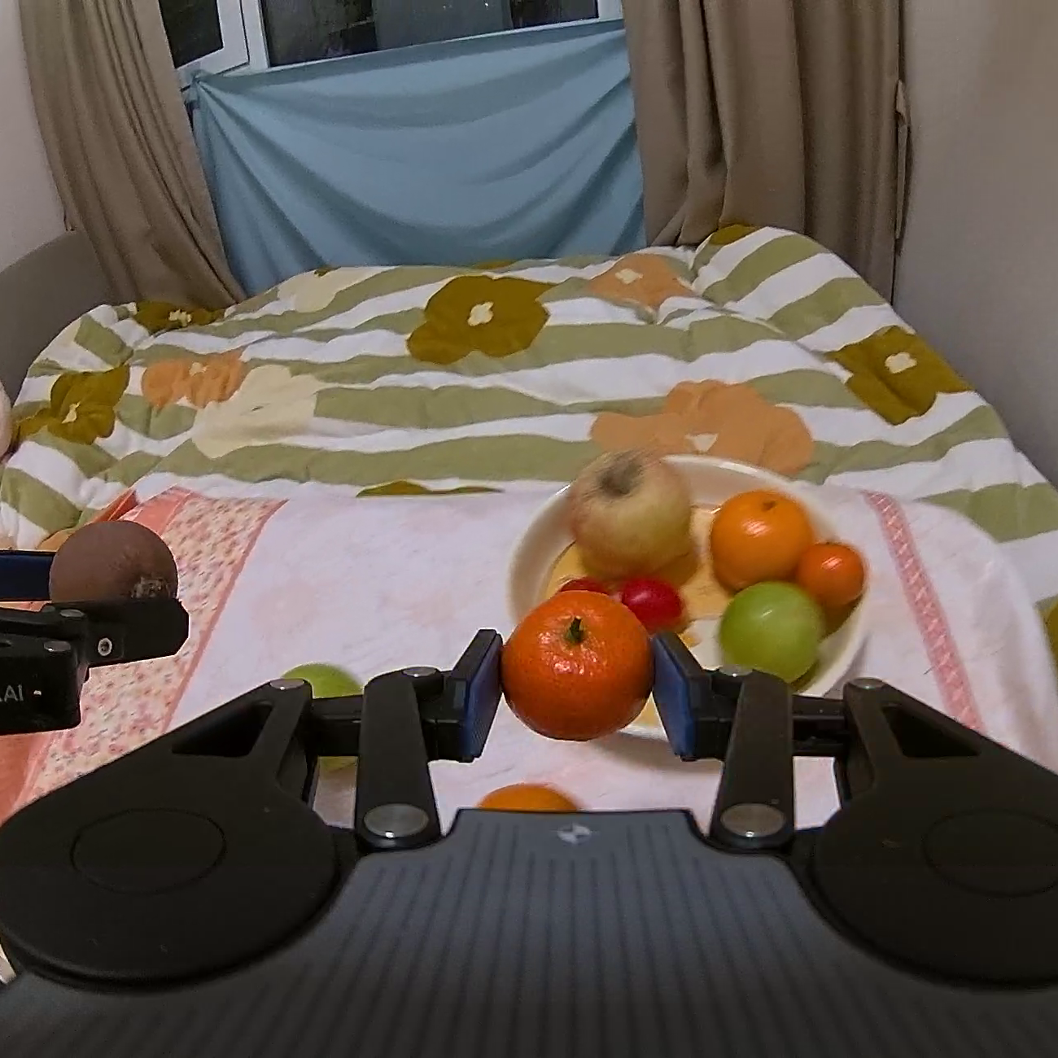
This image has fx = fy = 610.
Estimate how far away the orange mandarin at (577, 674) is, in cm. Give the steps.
Physical size: about 3.4 cm
Endpoints: (577, 589), (577, 741)
Apparent size = 741 - 589 = 152 px
Distance = focal length * physical size / apparent size = 610 * 3.4 / 152 = 13.6 cm
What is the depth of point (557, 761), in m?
0.277
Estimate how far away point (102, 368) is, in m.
1.002
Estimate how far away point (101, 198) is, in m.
1.102
